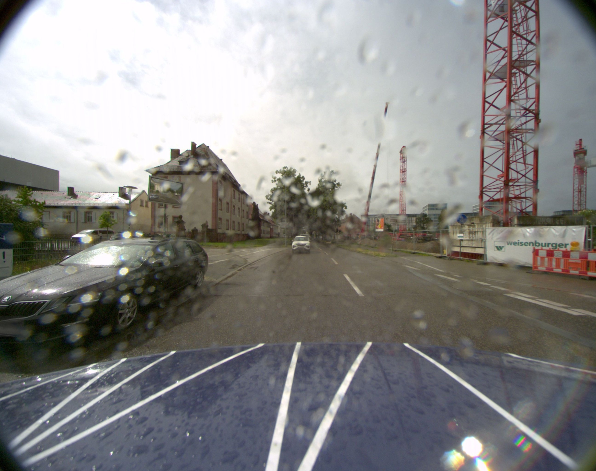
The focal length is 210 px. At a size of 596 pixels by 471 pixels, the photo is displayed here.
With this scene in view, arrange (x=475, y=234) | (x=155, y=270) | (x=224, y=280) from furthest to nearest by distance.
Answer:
(x=475, y=234)
(x=224, y=280)
(x=155, y=270)

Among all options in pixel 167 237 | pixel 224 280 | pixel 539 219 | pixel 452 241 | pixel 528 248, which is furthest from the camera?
pixel 167 237

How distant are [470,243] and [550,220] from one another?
3815mm

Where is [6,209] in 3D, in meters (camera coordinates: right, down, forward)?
(-10.23, -0.99, 7.31)

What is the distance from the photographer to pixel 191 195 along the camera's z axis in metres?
34.5

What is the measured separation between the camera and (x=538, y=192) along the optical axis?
13.5m

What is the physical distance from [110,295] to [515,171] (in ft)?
68.1

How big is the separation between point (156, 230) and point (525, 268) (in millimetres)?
42139

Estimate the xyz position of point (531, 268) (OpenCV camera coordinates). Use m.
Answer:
(10.20, 1.34, 9.20)

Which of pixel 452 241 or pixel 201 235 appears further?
pixel 201 235

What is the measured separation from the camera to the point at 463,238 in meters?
12.6

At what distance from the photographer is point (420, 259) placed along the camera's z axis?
14.7 metres

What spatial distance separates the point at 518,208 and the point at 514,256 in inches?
280

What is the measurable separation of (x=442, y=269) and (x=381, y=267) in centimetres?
302

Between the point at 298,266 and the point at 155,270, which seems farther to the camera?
the point at 298,266

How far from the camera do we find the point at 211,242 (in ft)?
105

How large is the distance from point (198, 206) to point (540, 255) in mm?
37563

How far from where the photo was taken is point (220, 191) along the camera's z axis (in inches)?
1432

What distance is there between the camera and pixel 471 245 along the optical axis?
47.3ft

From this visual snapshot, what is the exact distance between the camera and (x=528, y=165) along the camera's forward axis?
14071 mm

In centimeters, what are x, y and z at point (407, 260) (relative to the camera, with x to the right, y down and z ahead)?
(731, 152, 1413)

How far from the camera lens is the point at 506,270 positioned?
398 inches
